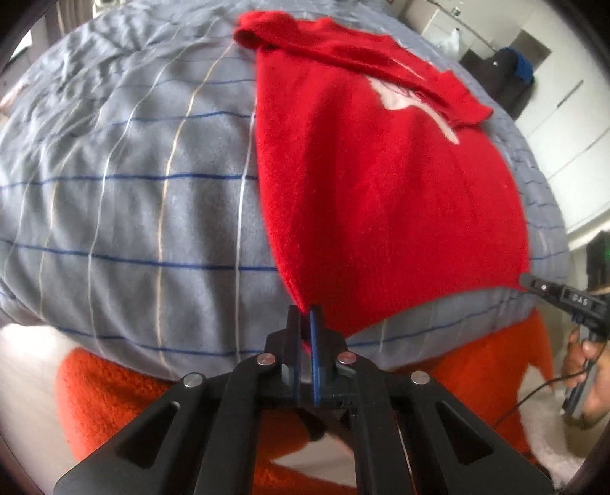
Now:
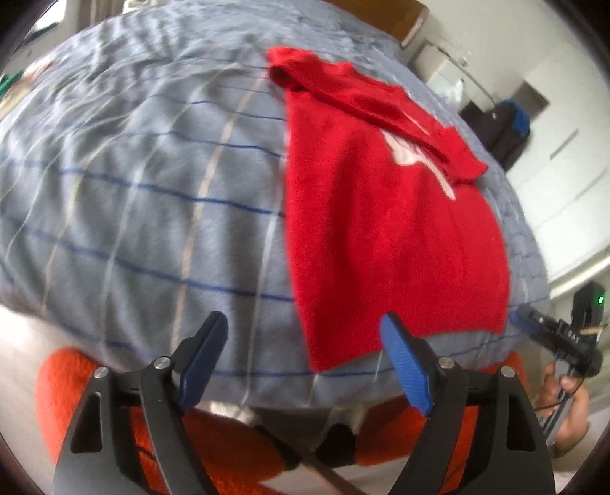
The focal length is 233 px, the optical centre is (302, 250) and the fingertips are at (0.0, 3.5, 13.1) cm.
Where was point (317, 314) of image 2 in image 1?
[304, 281]
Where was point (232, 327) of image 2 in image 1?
[212, 305]
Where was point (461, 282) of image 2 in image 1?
[471, 235]
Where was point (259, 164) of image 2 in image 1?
[226, 129]
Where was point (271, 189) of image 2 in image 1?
[239, 152]
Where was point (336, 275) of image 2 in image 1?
[321, 237]
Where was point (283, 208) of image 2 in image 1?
[253, 170]
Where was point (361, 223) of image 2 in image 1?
[345, 177]
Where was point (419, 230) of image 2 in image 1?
[417, 178]
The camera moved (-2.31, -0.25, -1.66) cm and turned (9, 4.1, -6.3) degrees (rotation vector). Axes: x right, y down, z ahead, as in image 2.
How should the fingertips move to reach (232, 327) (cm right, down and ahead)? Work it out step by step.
In image 1: (212, 305)
Lens distortion: small
With the camera's turn undone = (212, 305) rotated by (-9, -4.1, 6.3) degrees = (179, 336)
Shift in x = 179 - 232 = -53 px
Pixels from centre = 179 - 302 = -123 px
Depth = (focal length · move right - pixels from centre · move ahead) / shift = (233 · (-2.31) - (-123) · (-1.66)) / (-53) = (-538.23 - 204.18) / (-53) = -742.41 / (-53) = 14.0 cm
Right of the camera ≈ -4.5 cm
Down from the camera ≈ 5.0 cm
Offset = (right, down, depth) - fingertips = (-4.5, 5.0, 14.0) - (0.0, 3.5, 13.1) = (-4.5, 1.5, 0.9) cm
If I closed now, would that point be between the fingertips? maybe
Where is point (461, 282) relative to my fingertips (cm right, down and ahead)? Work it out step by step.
In image 1: (471, 235)
Lens distortion: noticeable, but triangulation still works here
With the camera's turn undone = (471, 235) rotated by (-9, -4.1, 6.3) degrees = (447, 289)
Shift in x = 447 - 461 = -14 px
Pixels from centre = 447 - 302 = 145 px
Depth = (focal length · move right - pixels from centre · move ahead) / shift = (233 · (-2.31) - 145 · (-1.66)) / (-14) = (-538.23 - (-240.7)) / (-14) = -297.53 / (-14) = 21.3 cm
Right of the camera ≈ 17.7 cm
Down from the camera ≈ 3.6 cm
Offset = (right, down, depth) - fingertips = (17.7, 3.6, 21.3) - (0.0, 3.5, 13.1) = (17.7, 0.1, 8.2) cm
If I closed now, would that point be between the fingertips? no
